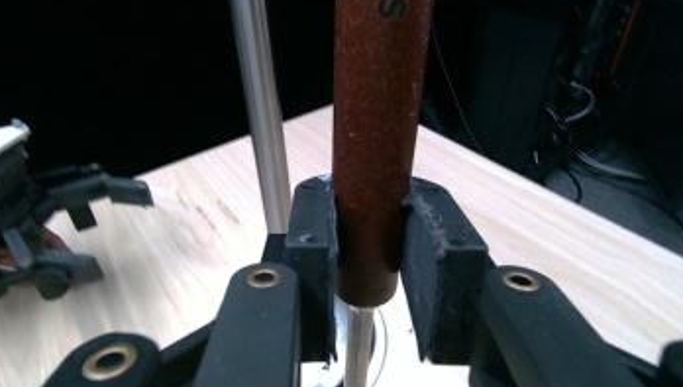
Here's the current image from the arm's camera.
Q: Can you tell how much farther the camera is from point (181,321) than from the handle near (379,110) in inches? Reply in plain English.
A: 11.5 in behind.
